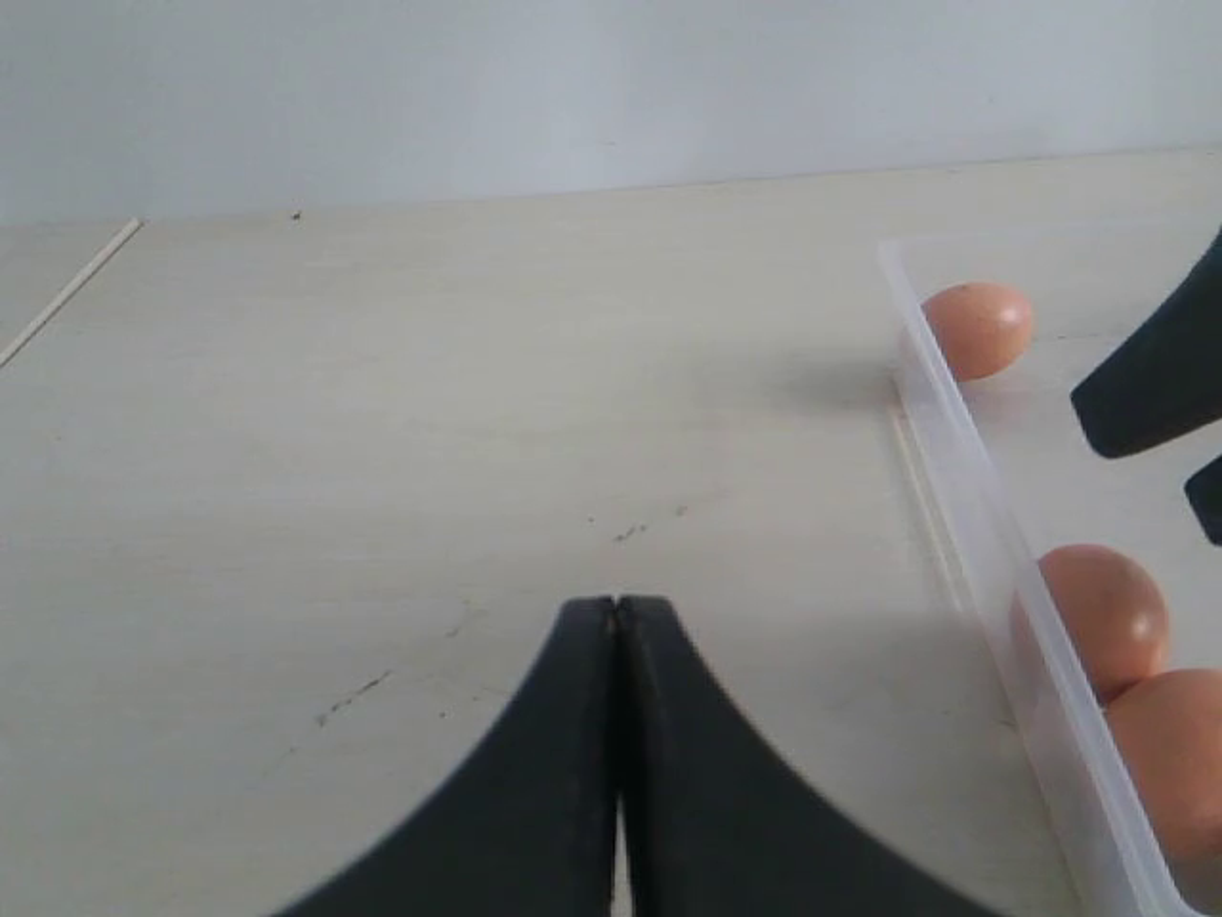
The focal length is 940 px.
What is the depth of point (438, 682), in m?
0.32
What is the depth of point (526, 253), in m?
0.60
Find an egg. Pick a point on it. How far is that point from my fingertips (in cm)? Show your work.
Where the fingertips would meet: at (620, 666), depth ≈ 12.0 cm
Egg: at (982, 323), depth ≈ 40.7 cm
Ahead = object depth - fingertip depth = 40.7 - 12.0 = 28.7 cm
Right of the fingertips ≈ 16.0 cm
Down from the fingertips ≈ -7.2 cm
Distance = √(ahead² + right² + down²) = √(28.7² + 16.0² + (-7.2)²) = 33.6 cm
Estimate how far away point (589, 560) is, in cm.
36.1
